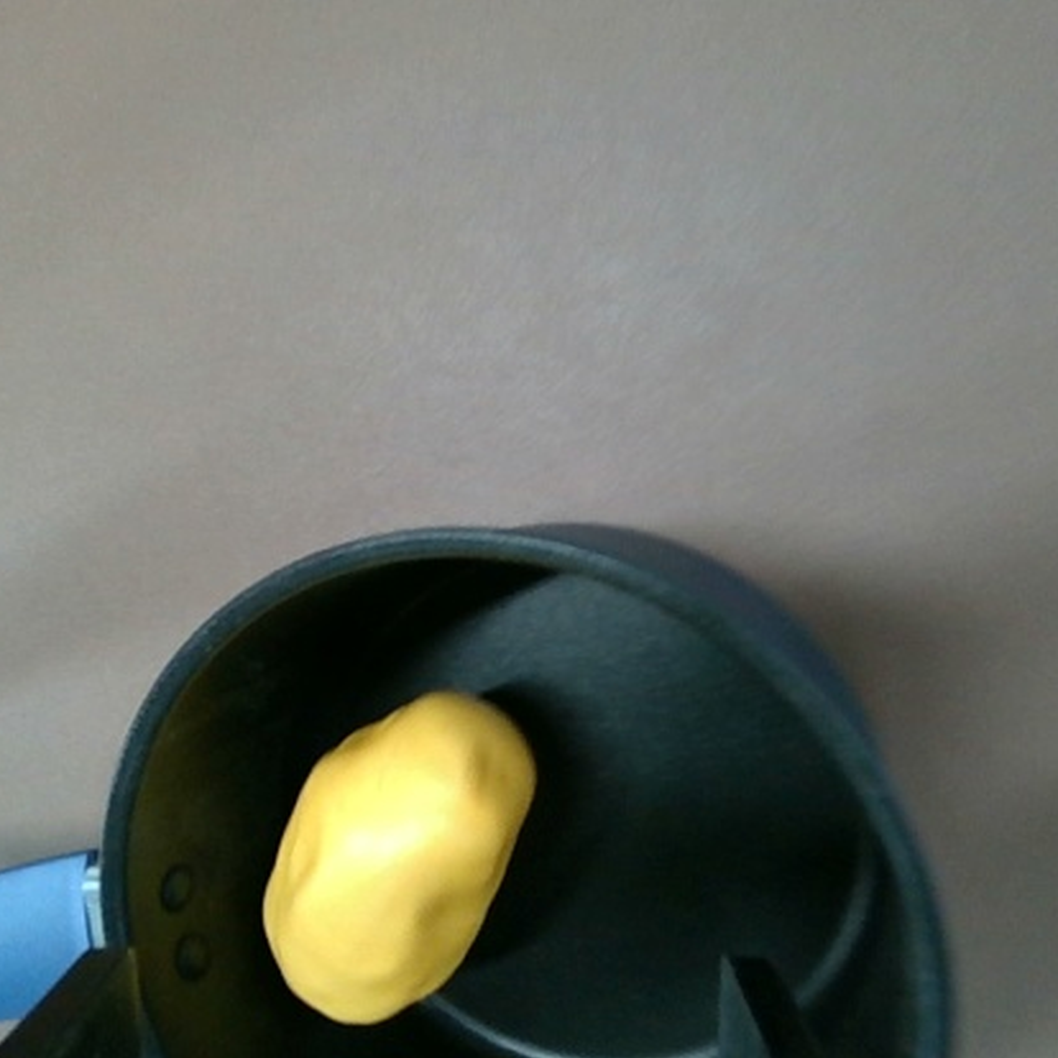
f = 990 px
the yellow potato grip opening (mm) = 46
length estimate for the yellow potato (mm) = 75
